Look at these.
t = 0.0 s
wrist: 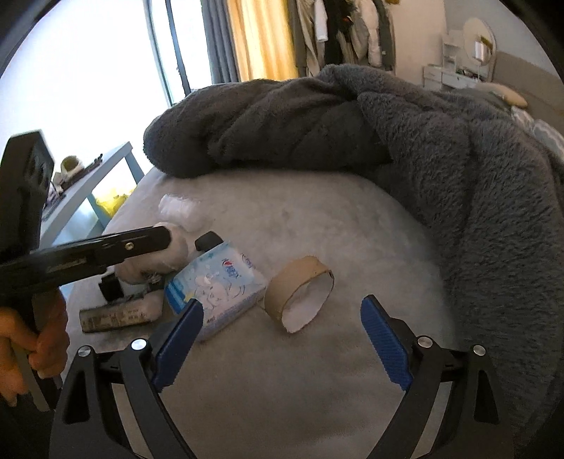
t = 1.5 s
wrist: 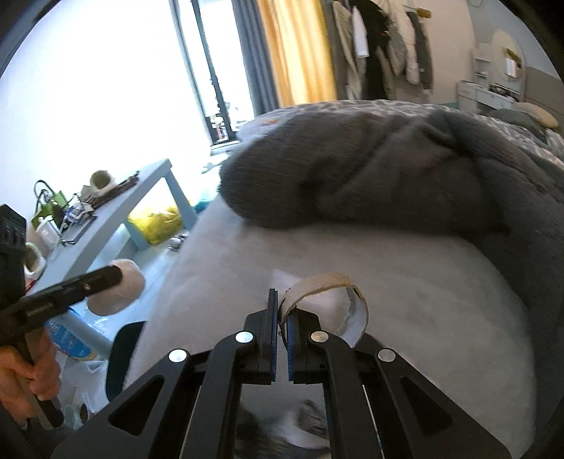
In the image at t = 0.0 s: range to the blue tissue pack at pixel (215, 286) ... 153 millimetres.
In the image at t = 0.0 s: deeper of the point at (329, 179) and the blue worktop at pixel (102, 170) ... The blue worktop at pixel (102, 170).
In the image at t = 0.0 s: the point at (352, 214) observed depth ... 237 millimetres.
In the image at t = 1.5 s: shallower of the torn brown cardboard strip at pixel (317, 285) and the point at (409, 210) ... The torn brown cardboard strip at pixel (317, 285).
